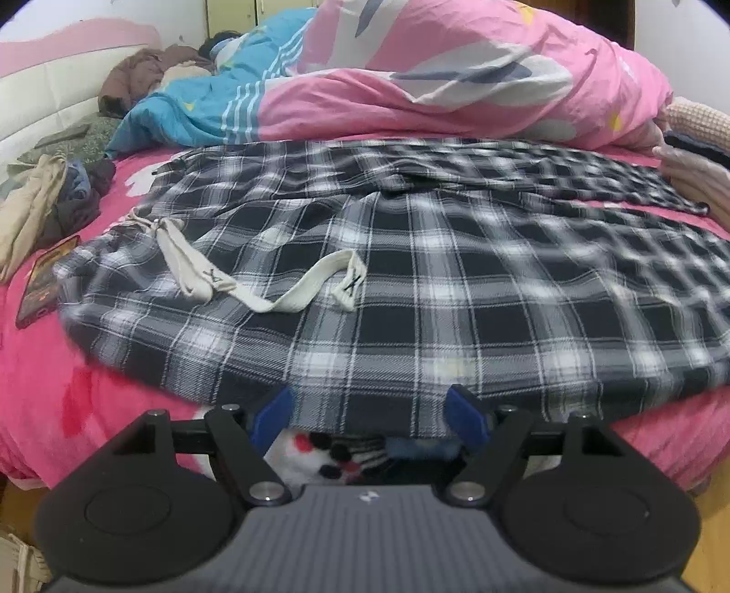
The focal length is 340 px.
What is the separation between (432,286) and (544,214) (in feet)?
0.571

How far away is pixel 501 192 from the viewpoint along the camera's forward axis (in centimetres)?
31.1

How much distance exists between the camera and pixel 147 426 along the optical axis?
0.267 feet

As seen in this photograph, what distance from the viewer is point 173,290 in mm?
202

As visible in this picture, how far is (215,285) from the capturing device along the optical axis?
0.653 ft

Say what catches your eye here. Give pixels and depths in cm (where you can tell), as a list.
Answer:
- phone (43, 283)
- cream drawstring (292, 292): 18.8 cm

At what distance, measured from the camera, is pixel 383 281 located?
0.213 meters

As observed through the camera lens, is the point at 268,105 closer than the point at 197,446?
No

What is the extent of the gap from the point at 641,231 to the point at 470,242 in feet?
0.739

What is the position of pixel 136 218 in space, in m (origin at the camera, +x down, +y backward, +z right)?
(-0.092, -0.272, -0.228)

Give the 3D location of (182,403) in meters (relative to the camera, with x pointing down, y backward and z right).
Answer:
(0.049, -0.158, -0.098)

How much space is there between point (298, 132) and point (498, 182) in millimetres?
362

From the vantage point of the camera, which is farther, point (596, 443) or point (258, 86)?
point (258, 86)

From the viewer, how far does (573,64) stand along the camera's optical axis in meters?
0.436

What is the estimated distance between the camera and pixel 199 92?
0.633 m

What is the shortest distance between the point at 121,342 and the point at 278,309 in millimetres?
102

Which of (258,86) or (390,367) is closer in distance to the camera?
(390,367)

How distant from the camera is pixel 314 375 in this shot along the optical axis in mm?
162
